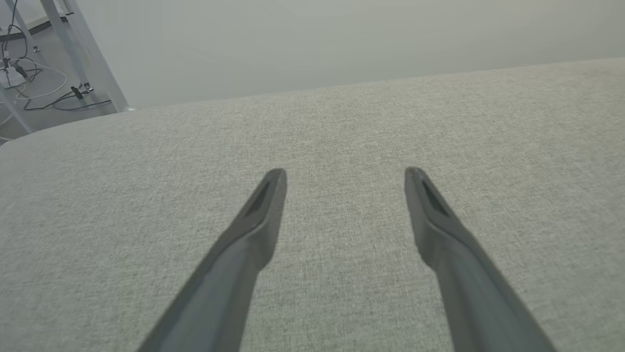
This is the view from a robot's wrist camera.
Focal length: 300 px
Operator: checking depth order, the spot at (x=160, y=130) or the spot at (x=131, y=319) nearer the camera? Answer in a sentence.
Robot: When the spot at (x=160, y=130) and the spot at (x=131, y=319) are compared by distance to the camera, the closer is the spot at (x=131, y=319).
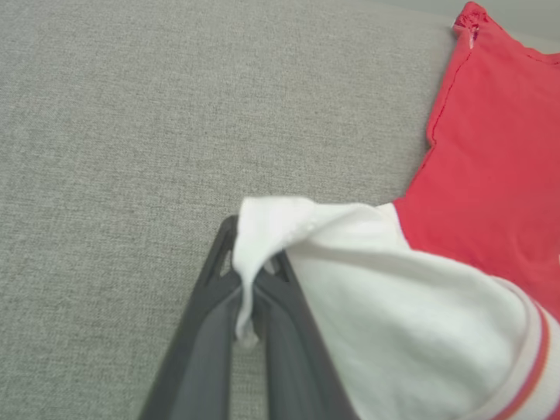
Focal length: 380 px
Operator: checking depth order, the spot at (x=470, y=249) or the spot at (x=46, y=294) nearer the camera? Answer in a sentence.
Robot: When the spot at (x=470, y=249) and the spot at (x=46, y=294) are compared by distance to the camera, the closer is the spot at (x=46, y=294).
